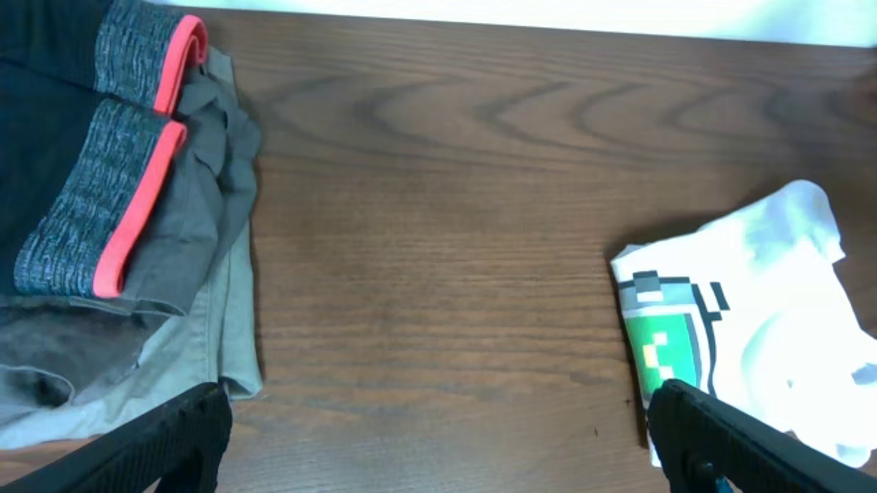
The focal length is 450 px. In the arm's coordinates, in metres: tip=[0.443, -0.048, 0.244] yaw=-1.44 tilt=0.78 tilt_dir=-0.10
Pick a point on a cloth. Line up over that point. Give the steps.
Cloth: pixel (742, 323)
Spot straight below the gripper: (364, 389)
Gap right in the image: about 0.292 m
Gap up in the image: about 0.052 m
Image right, in the arm's axes = (cos(yaw), sin(yaw)) = (cos(-1.44), sin(-1.44)) = (0.130, -0.991)
Image up, in the arm's axes = (-sin(yaw), cos(yaw)) = (0.991, 0.130)
Move = gap right * image right + gap up * image up = 0.292 * (0.130, -0.991) + 0.052 * (0.991, 0.130) = (0.089, -0.283) m
Target = tip + move = (0.443, -0.048) + (0.089, -0.283) = (0.532, -0.331) m
Length of the move = sqrt(0.089^2 + (-0.283)^2) = 0.297 m
Already lined up (within 0.02 m)? 0.297 >= 0.02, so no
